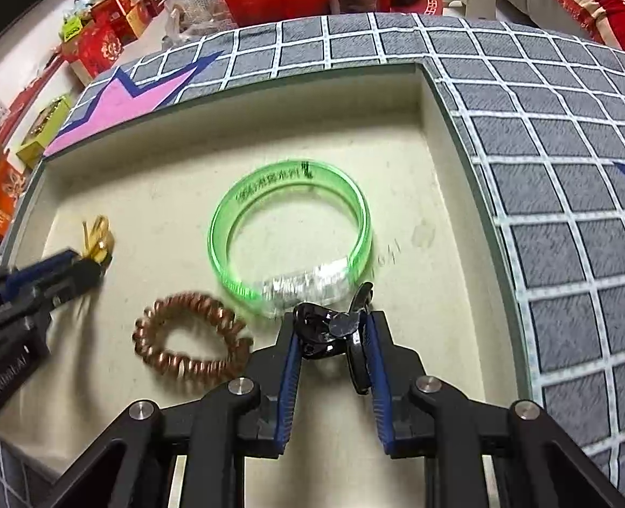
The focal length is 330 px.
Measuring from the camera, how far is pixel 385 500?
0.100m

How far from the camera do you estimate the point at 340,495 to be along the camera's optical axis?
4.11 inches

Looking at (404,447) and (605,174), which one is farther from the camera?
(605,174)

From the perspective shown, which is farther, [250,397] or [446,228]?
[446,228]

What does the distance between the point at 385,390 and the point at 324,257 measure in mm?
80

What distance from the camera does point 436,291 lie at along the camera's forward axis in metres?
0.133

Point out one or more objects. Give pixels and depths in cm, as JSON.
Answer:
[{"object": "tray", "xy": [427, 115], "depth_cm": 15.9}, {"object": "black clip", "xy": [327, 328], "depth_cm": 11.3}]

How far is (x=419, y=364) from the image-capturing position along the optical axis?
0.085 metres

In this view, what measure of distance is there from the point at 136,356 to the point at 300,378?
85mm

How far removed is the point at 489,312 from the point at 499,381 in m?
0.026

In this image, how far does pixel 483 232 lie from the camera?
11.2 cm

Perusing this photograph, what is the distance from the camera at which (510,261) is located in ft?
0.436

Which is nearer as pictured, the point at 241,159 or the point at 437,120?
the point at 437,120

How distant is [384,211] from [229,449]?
0.408 ft

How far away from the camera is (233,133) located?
186mm

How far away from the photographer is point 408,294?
5.31 inches

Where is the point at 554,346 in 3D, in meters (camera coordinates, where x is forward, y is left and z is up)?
(0.112, -0.104, -0.042)

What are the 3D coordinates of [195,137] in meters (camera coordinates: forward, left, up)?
(0.188, 0.073, 0.071)
